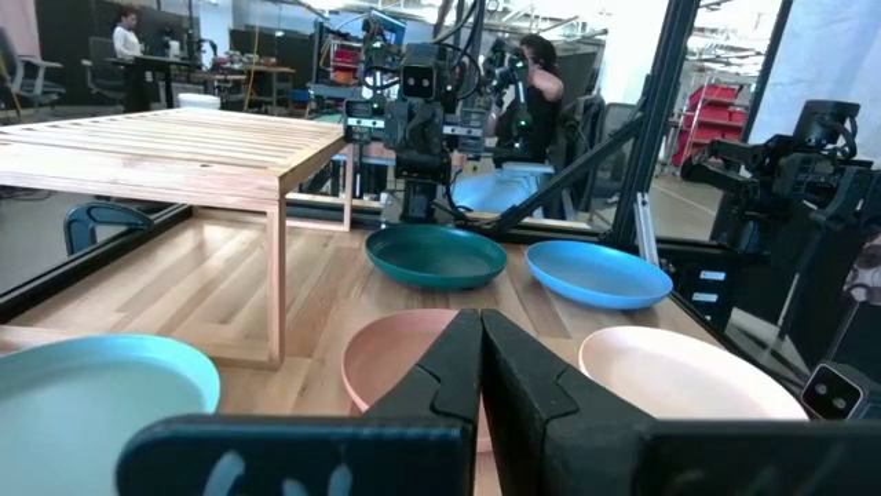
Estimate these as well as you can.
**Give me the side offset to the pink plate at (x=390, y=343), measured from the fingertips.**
left 63 millimeters

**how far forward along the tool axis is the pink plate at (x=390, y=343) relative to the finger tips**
~284 millimeters

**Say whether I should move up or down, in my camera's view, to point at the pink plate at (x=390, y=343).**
down

